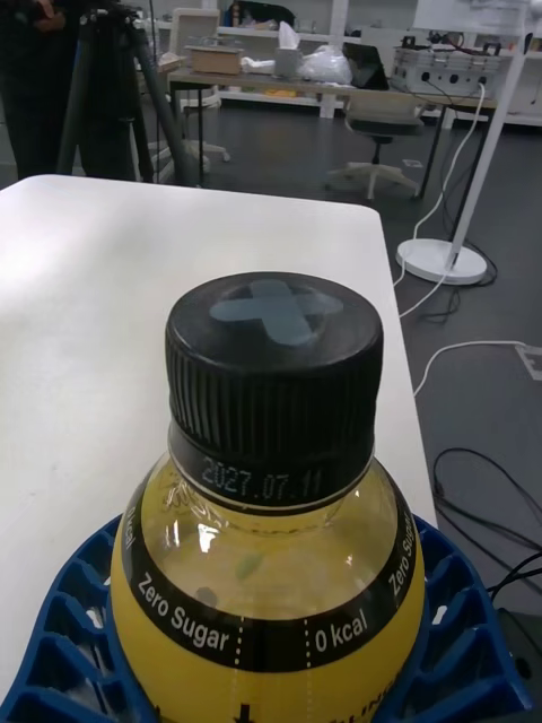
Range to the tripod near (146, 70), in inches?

45.3

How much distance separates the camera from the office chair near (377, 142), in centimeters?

298.8

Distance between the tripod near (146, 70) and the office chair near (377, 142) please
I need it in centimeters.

224.1

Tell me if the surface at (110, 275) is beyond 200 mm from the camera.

Yes

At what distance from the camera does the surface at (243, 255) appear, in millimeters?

559

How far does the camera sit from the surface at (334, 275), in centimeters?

53.0

